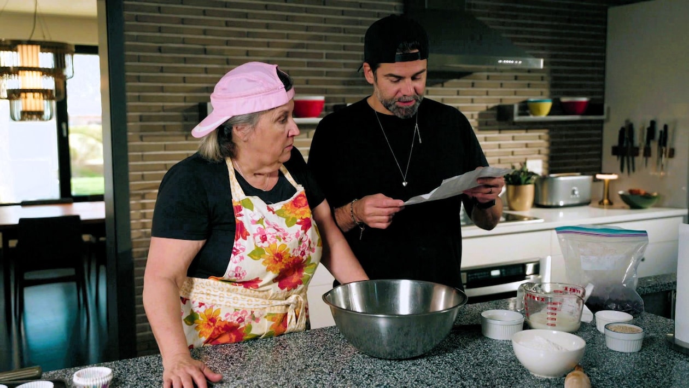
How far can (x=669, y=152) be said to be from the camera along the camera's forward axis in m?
4.24

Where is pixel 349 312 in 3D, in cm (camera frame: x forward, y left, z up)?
(137, -1, -26)

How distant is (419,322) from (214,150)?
702 mm

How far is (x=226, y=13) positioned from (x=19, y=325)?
2.93 meters

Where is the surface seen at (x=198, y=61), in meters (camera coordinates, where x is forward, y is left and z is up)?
(3.43, 0.81, 0.73)

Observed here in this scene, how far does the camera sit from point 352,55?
3828 mm

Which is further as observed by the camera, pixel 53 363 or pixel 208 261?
pixel 53 363

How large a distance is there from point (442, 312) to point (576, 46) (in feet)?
12.5

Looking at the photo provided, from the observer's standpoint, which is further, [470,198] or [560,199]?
[560,199]

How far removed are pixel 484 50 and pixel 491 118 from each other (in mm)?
904

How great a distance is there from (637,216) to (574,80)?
3.86 ft

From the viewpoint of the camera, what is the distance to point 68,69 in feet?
17.5

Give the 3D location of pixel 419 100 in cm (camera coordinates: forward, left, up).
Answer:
(204, -25, 31)

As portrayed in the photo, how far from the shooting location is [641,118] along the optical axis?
4422 mm

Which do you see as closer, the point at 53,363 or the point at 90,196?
the point at 53,363

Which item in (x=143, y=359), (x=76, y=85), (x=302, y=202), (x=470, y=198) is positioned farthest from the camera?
(x=76, y=85)

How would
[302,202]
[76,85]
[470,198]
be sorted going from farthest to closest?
1. [76,85]
2. [470,198]
3. [302,202]

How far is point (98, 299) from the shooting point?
5254mm

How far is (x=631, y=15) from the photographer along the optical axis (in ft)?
14.6

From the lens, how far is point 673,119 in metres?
4.20

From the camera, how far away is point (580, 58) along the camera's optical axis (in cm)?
462

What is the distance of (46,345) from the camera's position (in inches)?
168

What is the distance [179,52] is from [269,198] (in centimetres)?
196
